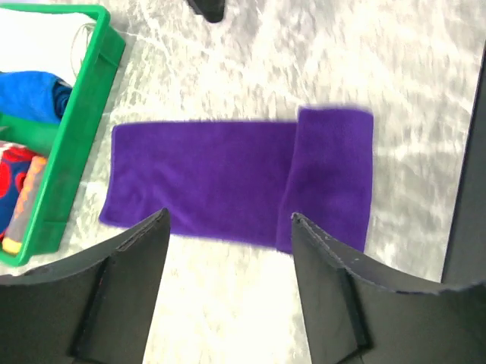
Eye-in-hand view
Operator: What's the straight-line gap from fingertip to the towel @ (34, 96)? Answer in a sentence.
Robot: The separation between the fingertips and the towel @ (34, 96) measures 42.9 centimeters.
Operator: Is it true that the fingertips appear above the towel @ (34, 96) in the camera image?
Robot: No.
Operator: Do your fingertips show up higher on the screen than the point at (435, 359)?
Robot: Yes.
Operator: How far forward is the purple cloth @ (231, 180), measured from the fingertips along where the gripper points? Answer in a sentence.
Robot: The forward distance from the fingertips along the gripper's axis to the purple cloth @ (231, 180) is 15.2 centimeters.
